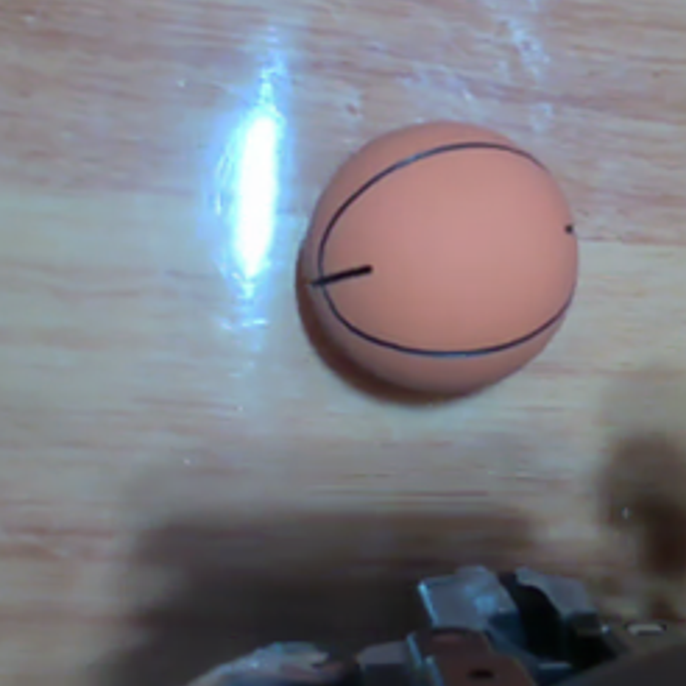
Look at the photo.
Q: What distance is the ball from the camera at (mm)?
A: approximately 255 mm
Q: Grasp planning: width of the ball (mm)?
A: approximately 57 mm
